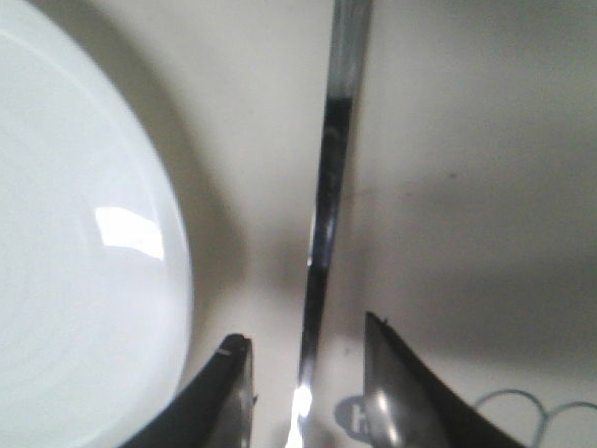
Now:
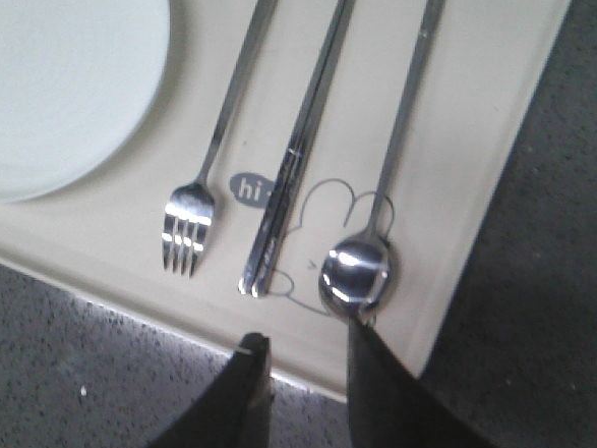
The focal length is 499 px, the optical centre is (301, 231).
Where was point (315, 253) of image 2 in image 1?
out of view
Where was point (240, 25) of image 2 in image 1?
[299, 162]
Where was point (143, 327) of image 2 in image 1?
out of view
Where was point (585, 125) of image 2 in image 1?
out of view
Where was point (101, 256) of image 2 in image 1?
out of view
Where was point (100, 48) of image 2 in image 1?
[75, 243]
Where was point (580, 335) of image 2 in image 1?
out of view
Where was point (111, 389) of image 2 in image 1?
out of view
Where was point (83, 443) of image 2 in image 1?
out of view
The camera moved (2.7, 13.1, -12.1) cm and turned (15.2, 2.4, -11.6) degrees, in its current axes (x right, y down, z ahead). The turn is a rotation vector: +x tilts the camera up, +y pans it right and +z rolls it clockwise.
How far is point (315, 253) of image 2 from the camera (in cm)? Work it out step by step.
In image 1: out of view, so can't triangulate
Estimated depth: about 26.4 cm
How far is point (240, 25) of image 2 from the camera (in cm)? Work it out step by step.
In image 1: (299, 162)
Lens distortion: small
Corrected for the turn = (299, 162) rotated by (-15.2, -2.4, 11.6) degrees = (279, 293)
Shift in y = 293 - 25 = 268 px
Pixels from centre = 293 - 231 = 62 px
Depth = (focal length * move down - pixels from centre * move ahead) / shift = (499 * 13.1 - 62 * (-12.1)) / 268 = (6536.9 - (-750.2)) / 268 = 7287.1 / 268 = 27.2 cm
